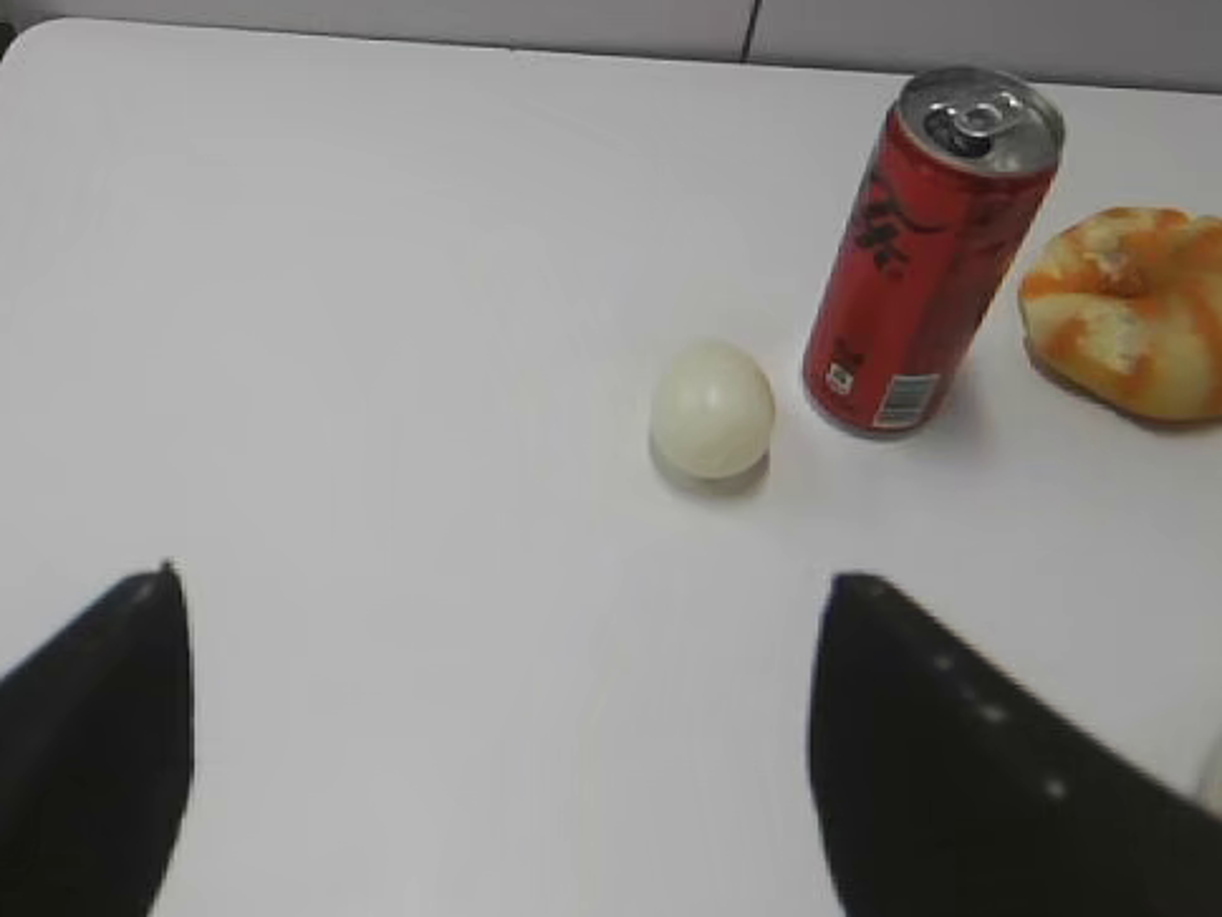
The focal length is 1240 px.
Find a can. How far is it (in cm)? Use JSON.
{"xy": [970, 140], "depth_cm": 39.9}
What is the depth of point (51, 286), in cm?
53.7
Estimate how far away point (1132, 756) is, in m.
0.407
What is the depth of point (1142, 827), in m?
0.077
